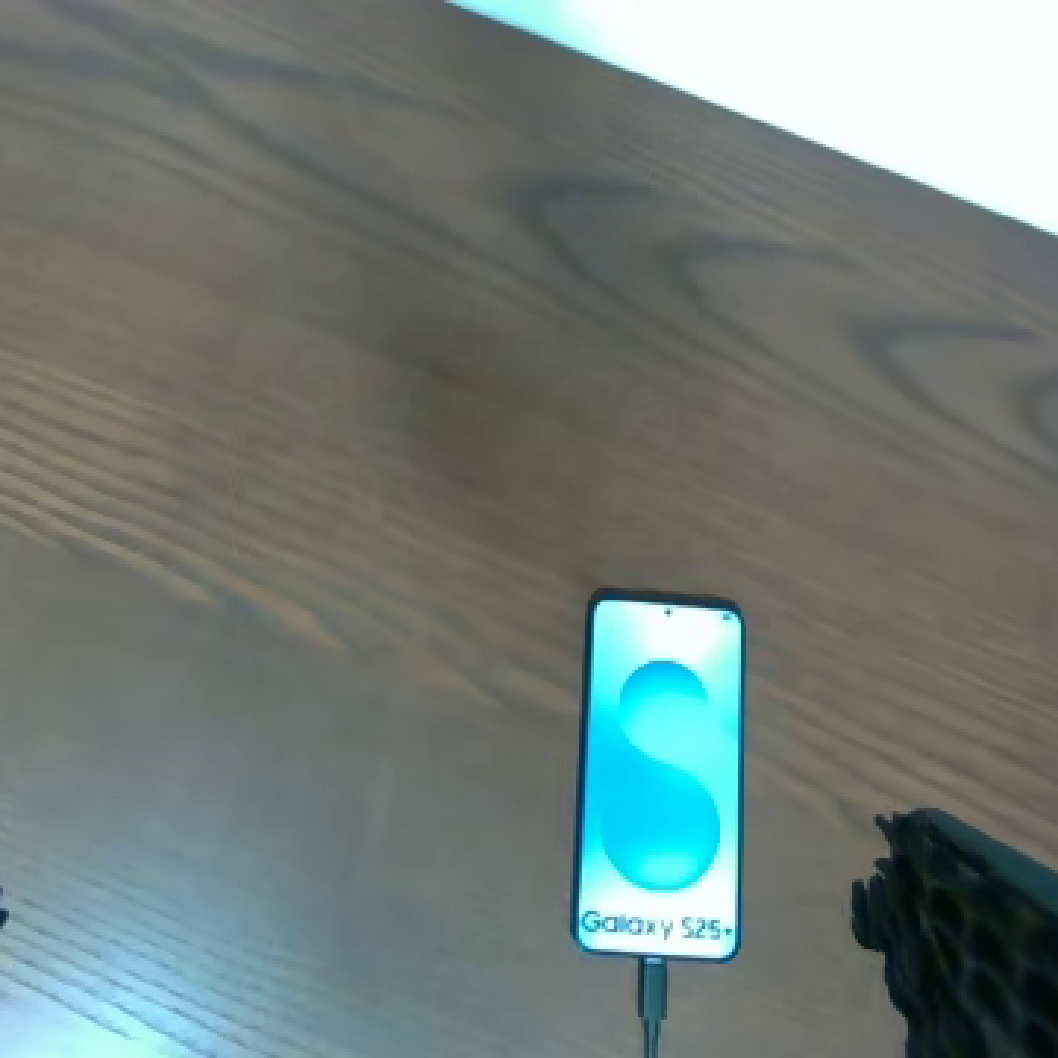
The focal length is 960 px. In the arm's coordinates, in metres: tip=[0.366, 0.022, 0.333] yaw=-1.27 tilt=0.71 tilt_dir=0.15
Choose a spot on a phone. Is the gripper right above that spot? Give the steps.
Phone: pixel (662, 780)
Going straight down, the gripper lands at: (315, 792)
Offset right in the picture: about 0.156 m
Offset up in the picture: about 0.007 m
Picture right, in the arm's axes = (cos(yaw), sin(yaw)) = (cos(-1.27), sin(-1.27)) = (0.296, -0.955)
Picture up, in the arm's axes = (-sin(yaw), cos(yaw)) = (0.955, 0.296)
Move = offset right * picture right + offset up * picture up = 0.156 * (0.296, -0.955) + 0.007 * (0.955, 0.296) = (0.053, -0.147) m
Goal = tip + move = (0.366, 0.022) + (0.053, -0.147) = (0.419, -0.125) m
Distance to move = sqrt(0.053^2 + (-0.147)^2) = 0.156 m
Lined up (within 0.02 m)? 0.156 >= 0.02, so no
